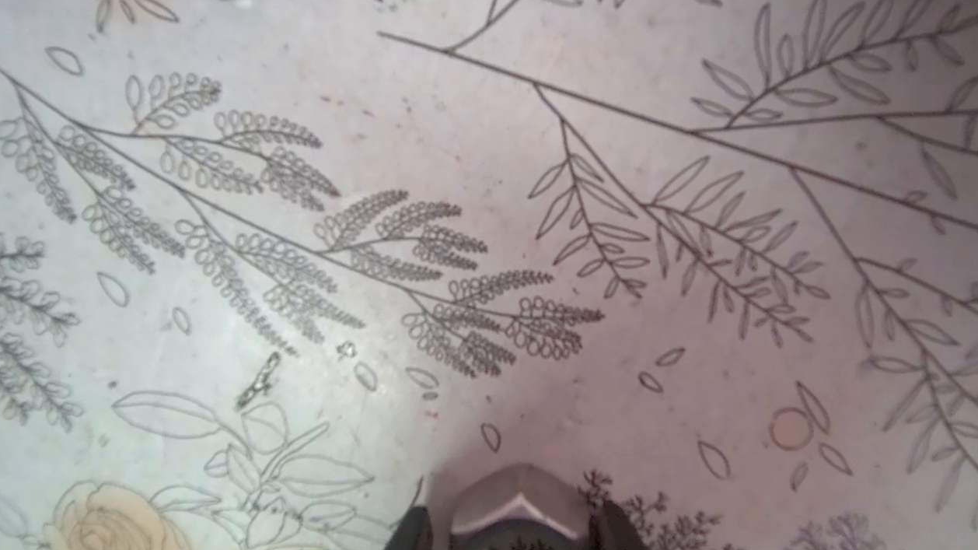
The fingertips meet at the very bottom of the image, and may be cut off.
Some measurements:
Relative to the camera, the dark nut sits at a depth of 89 millimeters.
Aiming the tool tip at the dark nut without moving forward requires 0 millimeters right and 8 millimeters up.
